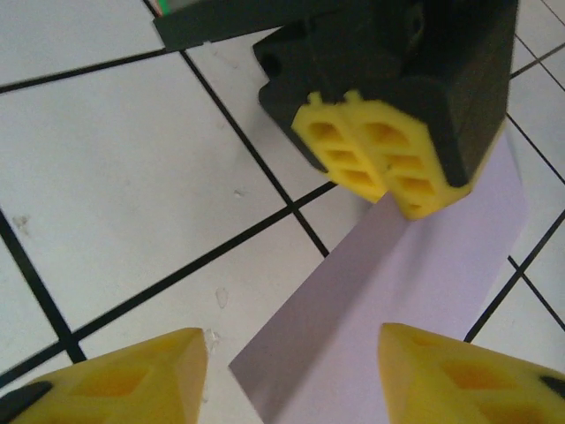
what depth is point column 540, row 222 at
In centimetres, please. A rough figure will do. 22 cm
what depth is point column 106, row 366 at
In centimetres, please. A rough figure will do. 7 cm
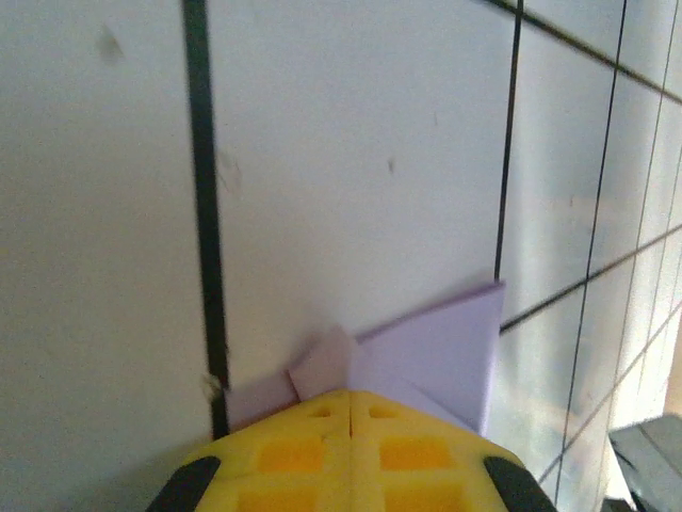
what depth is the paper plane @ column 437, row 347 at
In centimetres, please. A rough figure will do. 12 cm
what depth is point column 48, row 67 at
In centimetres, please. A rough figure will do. 5 cm
